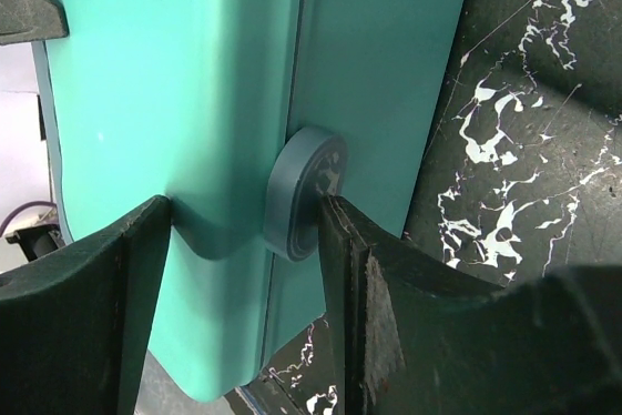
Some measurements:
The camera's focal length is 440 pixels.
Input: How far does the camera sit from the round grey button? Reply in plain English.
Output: Depth: 13.7 centimetres.
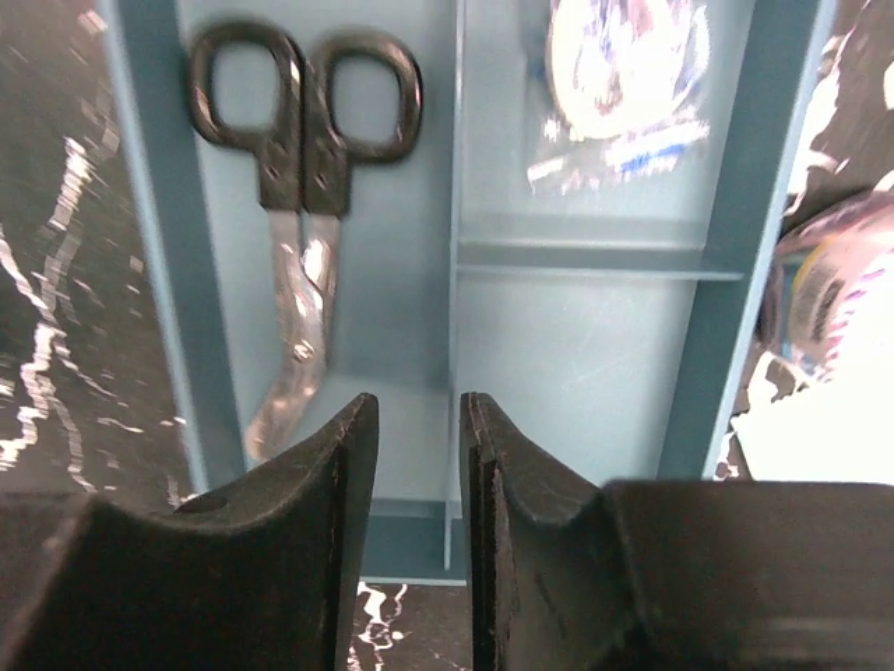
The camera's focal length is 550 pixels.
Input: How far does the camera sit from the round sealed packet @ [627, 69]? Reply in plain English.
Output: Depth: 13.3 centimetres.
